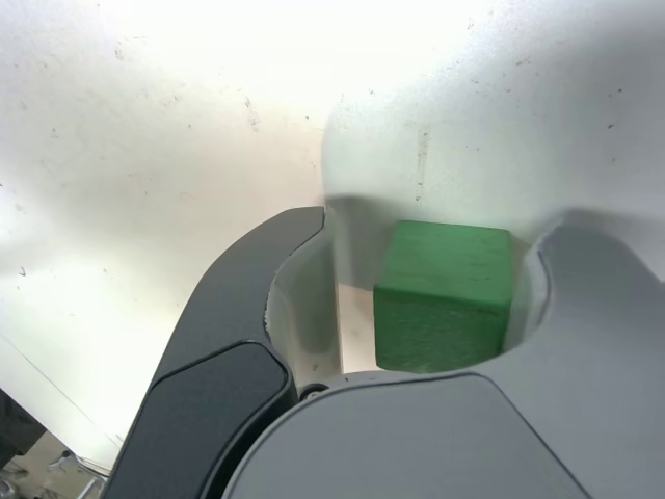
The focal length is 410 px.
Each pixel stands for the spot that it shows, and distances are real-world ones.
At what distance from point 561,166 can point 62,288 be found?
287 mm

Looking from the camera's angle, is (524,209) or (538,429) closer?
(538,429)

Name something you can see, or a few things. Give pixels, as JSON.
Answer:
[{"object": "green cube", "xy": [446, 295]}]

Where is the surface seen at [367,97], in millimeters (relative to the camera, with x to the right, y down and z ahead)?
(12, -49, 130)

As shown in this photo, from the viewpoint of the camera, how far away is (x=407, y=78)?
4.83 inches

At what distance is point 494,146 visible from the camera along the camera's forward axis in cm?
12.6

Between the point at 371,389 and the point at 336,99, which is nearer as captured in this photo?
the point at 371,389

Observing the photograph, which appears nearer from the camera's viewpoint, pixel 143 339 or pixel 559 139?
pixel 559 139

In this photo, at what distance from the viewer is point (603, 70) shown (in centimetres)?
10.7

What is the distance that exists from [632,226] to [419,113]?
3.02 inches

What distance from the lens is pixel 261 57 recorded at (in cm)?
13.3

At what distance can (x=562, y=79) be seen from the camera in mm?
111

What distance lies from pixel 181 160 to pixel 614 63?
0.496 ft

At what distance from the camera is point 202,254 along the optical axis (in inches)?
7.80

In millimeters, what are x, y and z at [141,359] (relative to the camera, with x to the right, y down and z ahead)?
(-132, 77, 284)

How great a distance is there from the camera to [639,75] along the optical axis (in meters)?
0.105

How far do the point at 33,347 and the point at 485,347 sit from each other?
1.224ft

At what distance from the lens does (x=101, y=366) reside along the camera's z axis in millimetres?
315
